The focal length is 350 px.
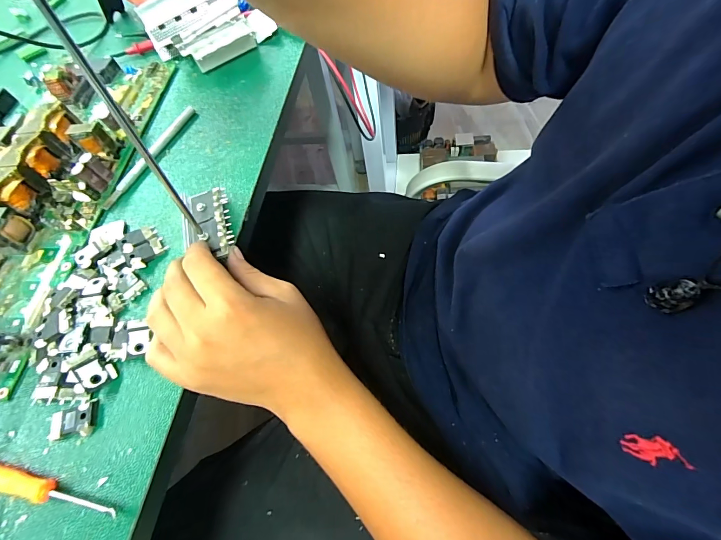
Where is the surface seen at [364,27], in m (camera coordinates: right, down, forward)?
(0.003, -0.146, 0.213)

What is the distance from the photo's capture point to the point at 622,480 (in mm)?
200

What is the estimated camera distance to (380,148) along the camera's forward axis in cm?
109.3

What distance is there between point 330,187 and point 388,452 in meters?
0.946

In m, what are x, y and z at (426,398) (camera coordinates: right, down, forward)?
(0.071, 0.136, 0.376)

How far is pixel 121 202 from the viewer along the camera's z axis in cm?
31.6

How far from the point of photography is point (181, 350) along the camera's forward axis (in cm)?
21.0

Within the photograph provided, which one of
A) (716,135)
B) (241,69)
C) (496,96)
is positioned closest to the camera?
(716,135)

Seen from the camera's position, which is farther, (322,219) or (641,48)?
(322,219)

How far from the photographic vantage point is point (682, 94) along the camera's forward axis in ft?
0.497

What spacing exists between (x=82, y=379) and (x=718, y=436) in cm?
34.0

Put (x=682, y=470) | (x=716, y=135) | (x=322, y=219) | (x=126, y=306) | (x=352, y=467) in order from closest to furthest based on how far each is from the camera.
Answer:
(x=716, y=135), (x=682, y=470), (x=352, y=467), (x=126, y=306), (x=322, y=219)

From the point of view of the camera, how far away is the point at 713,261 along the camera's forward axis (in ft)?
0.466

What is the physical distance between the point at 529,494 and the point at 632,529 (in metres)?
0.123

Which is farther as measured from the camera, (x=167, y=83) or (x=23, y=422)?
(x=167, y=83)

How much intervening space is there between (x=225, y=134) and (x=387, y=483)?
0.327m

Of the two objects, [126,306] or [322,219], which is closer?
[126,306]

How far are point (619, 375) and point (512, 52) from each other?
23.2 cm

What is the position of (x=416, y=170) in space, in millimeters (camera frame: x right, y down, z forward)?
(171, -307, 1087)

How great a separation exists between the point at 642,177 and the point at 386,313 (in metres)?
0.313

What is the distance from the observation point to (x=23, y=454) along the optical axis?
22.2 cm

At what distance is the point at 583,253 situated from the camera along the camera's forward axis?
0.676 feet

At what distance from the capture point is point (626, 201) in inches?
6.79
